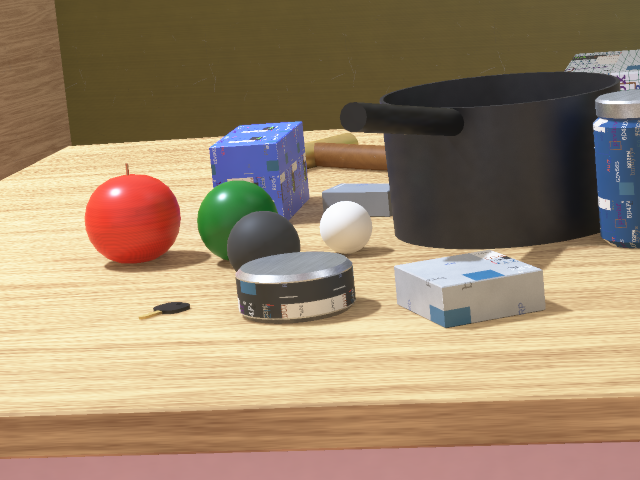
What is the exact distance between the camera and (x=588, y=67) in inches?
156.95

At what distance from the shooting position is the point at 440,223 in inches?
63.15

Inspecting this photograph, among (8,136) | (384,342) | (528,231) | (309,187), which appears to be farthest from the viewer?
(8,136)

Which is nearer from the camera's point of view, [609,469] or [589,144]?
[589,144]

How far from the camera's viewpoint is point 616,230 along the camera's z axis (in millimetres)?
1541

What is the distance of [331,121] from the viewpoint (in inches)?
189.30

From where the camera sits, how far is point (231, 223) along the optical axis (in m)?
1.60

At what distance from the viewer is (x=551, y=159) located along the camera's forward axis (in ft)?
5.17

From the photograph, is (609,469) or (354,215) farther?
(609,469)

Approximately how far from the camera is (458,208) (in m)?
1.59

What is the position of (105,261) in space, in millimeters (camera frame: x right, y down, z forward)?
(-182, 18, 1688)

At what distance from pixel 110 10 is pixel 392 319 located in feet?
12.22

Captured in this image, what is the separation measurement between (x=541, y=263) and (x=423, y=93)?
27.2cm

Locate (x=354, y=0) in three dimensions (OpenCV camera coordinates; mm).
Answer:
(82, -567, 4712)

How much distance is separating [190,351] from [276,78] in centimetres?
352.6

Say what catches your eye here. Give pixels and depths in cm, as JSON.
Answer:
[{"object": "ball", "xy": [346, 227], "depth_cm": 160.1}, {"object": "can", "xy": [295, 287], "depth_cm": 139.6}]

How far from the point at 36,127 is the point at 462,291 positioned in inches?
148.26

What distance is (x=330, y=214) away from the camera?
1.61 m
